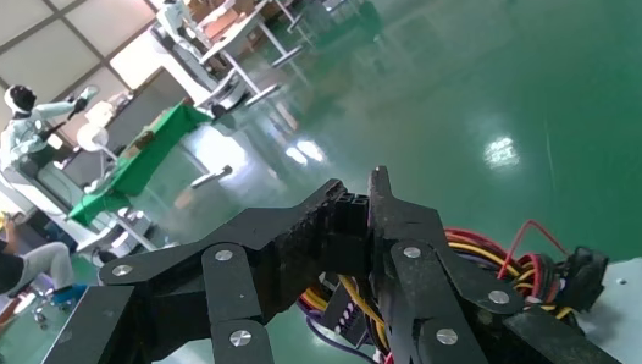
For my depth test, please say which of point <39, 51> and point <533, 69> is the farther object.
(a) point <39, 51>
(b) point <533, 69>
a
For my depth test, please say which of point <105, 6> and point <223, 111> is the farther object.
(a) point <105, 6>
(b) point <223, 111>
a
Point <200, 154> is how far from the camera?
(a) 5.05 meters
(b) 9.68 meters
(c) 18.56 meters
a
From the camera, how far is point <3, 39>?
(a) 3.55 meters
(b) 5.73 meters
b
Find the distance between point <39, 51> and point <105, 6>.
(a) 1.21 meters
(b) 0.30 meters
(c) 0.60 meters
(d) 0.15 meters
a
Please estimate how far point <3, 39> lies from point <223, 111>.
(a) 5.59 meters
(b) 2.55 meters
b
